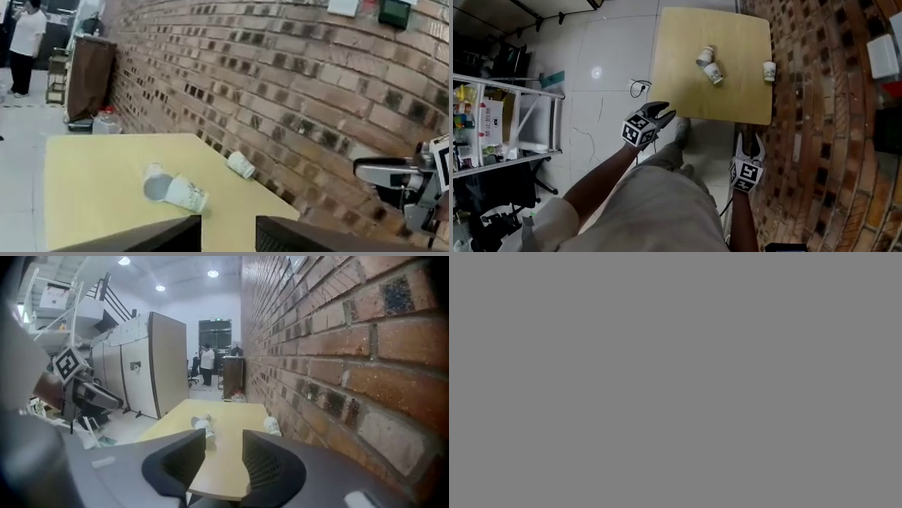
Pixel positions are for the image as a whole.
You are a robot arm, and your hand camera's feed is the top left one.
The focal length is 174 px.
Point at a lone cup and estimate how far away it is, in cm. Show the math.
Location: (242, 164)
Edges: (229, 155), (251, 177)
Size in pixels = √((251 - 229)² + (177 - 155)²) = 31 px
Real size ≈ 11.4 cm
Distance = focal length × real size / size in pixels = 174 × 11.4 / 31 = 64.0 cm
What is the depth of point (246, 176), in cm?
61.2
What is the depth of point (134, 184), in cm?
40.5
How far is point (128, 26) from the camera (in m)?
1.553
